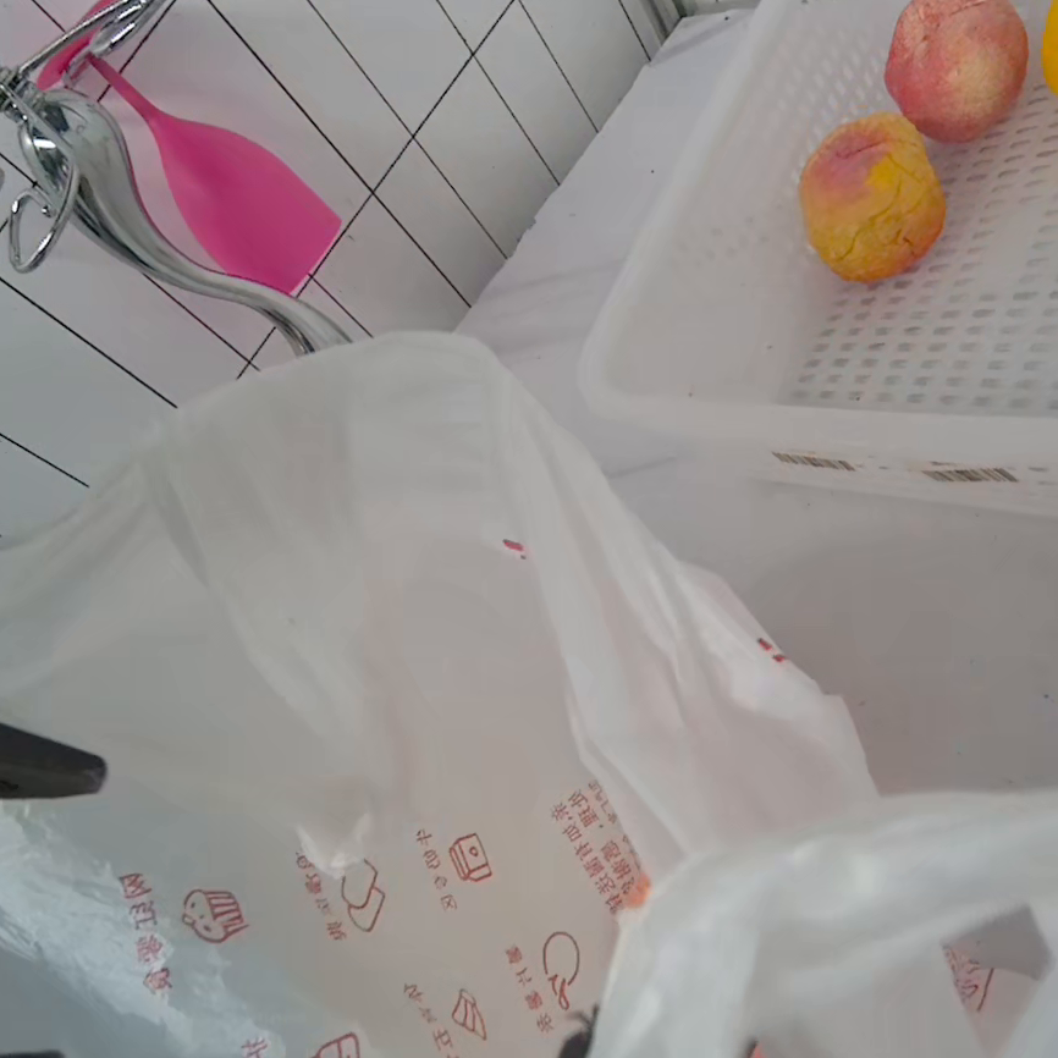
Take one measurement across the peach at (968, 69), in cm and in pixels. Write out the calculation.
Physical span ≈ 7.3 cm
Edge pixels: (906, 7), (1008, 109)
Apparent span = √((1008 - 906)² + (109 - 7)²) = 144 px
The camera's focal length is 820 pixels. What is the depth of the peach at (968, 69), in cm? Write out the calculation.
Depth = focal length × physical span / apparent span = 820 × 7.3 / 144 = 41.6 cm
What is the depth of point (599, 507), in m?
0.143
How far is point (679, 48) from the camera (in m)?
0.709
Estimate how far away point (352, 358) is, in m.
0.170
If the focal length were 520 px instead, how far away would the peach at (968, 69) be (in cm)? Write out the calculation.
Depth = focal length × physical span / apparent span = 520 × 7.3 / 144 = 26.4 cm
